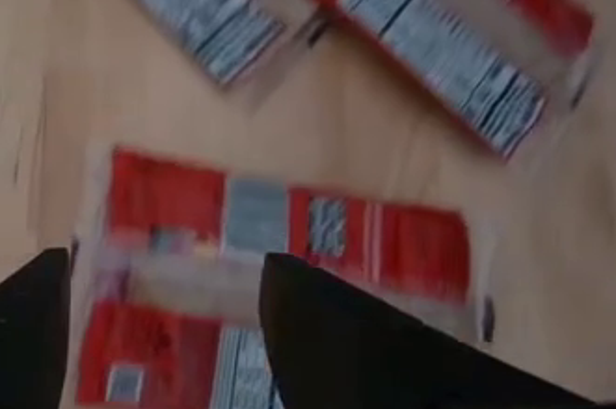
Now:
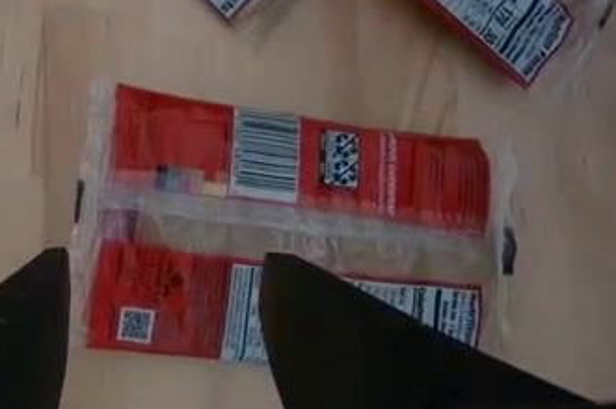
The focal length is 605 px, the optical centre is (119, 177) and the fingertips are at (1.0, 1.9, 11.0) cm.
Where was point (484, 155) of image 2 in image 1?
[464, 226]
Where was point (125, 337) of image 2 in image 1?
[114, 396]
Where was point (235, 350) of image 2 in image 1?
out of view
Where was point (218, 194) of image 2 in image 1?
[209, 257]
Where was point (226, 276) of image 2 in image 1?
[214, 339]
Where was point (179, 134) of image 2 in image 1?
[173, 197]
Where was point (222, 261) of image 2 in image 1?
[210, 324]
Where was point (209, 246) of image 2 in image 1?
[198, 308]
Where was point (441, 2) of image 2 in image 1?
[426, 78]
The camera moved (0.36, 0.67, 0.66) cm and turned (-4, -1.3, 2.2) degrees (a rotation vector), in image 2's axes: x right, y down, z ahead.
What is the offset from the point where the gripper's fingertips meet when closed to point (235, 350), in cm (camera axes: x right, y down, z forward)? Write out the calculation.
Match in image 1: out of view, so can't triangulate
Estimated depth ~ 23.2 cm
Right of the camera = (x - centre x) * depth / focal length = (235 - 119) * 23.2 / 605 = 4.4 cm
Down from the camera = (y - centre y) * depth / focal length = (350 - 177) * 23.2 / 605 = 6.6 cm
Offset = (right, down, depth) - fingertips = (4.4, 6.6, 23.2) - (1.0, 1.9, 11.0) = (3.4, 4.7, 12.2) cm
Between the fingers? no
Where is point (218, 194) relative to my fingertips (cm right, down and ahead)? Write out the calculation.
Match in image 1: (209, 257)
Lens distortion: small
With the camera's turn undone = (209, 257) rotated by (4, 1.3, -2.2) degrees = (225, 211)
Disparity in y = 211 - 194 = 17 px
Pixels from centre = 211 - 177 = 34 px
Depth = (focal length * move down - pixels from centre * move ahead) / disparity = (605 * 0.67 - 34 * 0.66) / 17 = (405.35 - 22.44) / 17 = 382.91 / 17 = 22.5 cm
Right of the camera = (x - centre x) * depth / focal length = (218 - 119) * 22.5 / 605 = 3.7 cm
Down from the camera = (y - centre y) * depth / focal length = (194 - 177) * 22.5 / 605 = 0.6 cm
Offset = (right, down, depth) - fingertips = (3.7, 0.6, 22.5) - (1.0, 1.9, 11.0) = (2.7, -1.3, 11.5) cm
Between the fingers? no
